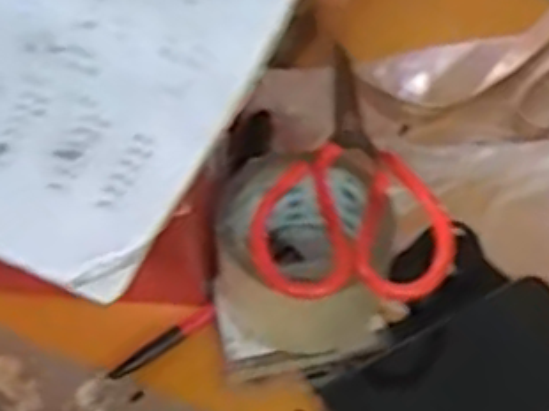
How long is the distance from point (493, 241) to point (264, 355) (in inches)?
6.13

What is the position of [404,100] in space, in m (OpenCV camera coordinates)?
(0.088, -0.071, 0.660)

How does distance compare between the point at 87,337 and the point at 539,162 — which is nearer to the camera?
the point at 539,162

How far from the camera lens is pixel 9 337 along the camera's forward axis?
0.594 meters

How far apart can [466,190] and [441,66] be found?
11.7 centimetres

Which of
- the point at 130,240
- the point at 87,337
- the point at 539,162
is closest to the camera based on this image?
the point at 130,240

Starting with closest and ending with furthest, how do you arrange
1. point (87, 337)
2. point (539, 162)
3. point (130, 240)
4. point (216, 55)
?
point (130, 240) → point (216, 55) → point (539, 162) → point (87, 337)

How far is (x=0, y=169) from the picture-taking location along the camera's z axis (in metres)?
0.540

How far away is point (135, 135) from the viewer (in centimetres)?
53.5

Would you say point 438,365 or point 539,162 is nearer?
point 438,365

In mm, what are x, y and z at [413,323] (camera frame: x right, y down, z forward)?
(80, 67, 569)

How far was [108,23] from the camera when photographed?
56.4 centimetres

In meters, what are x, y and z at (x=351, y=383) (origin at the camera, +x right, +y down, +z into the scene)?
(0.043, 0.098, 0.553)

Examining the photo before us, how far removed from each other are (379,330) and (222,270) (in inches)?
3.90

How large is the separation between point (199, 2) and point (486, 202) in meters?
0.216

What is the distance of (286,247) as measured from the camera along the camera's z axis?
1.999ft

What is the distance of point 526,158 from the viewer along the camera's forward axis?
2.031 feet

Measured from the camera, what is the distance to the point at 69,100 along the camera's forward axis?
0.550 m

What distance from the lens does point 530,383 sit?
53.8cm

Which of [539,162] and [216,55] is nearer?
[216,55]

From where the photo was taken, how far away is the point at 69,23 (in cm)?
56.3

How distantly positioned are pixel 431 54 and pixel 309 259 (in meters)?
0.191

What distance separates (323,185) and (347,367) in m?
0.103
